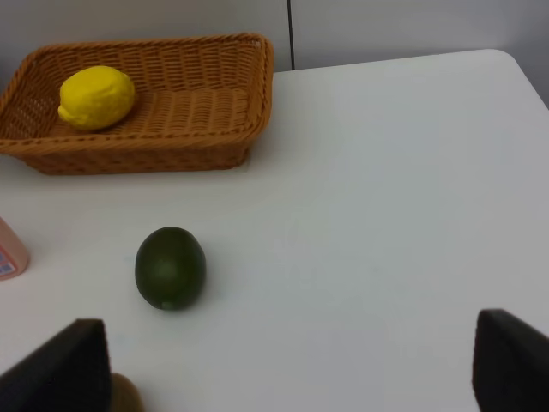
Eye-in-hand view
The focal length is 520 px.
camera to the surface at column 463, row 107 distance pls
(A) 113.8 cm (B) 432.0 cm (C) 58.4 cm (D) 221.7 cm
(C)
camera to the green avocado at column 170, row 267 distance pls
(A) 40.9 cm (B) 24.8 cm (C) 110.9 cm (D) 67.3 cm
(A)
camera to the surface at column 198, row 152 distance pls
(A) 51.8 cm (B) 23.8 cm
(A)
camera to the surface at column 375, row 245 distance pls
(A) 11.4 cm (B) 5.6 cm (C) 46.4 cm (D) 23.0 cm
(C)
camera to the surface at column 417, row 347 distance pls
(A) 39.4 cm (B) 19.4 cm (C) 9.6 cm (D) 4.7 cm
(A)
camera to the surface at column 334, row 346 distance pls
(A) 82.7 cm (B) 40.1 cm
(B)
